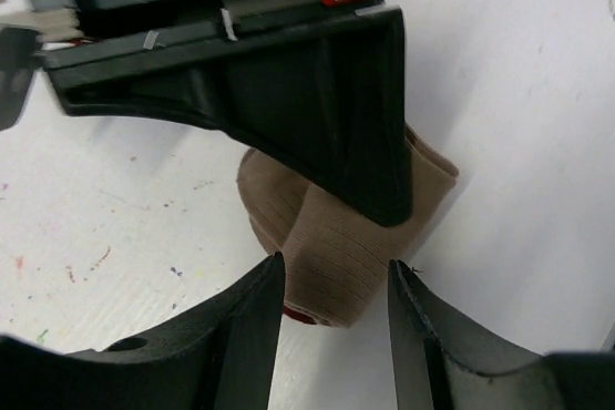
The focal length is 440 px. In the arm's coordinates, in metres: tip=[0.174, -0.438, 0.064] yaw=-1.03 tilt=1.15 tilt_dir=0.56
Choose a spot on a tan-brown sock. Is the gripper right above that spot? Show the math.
Tan-brown sock: pixel (338, 253)
Going straight down, the gripper lands at: (340, 276)
Error right in the picture ≈ -0.002 m
Error up in the picture ≈ 0.009 m
Picture right, in the arm's axes = (cos(yaw), sin(yaw)) = (cos(-1.03), sin(-1.03)) = (0.515, -0.857)
Picture up, in the arm's axes = (-sin(yaw), cos(yaw)) = (0.857, 0.515)
Move = error right * picture right + error up * picture up = -0.002 * (0.515, -0.857) + 0.009 * (0.857, 0.515) = (0.007, 0.006) m
Goal = tip + move = (0.174, -0.438) + (0.007, 0.006) = (0.181, -0.432) m
Distance to move = sqrt(0.007^2 + 0.006^2) = 0.009 m
Lined up (within 0.02 m)? 0.009 < 0.02, so yes
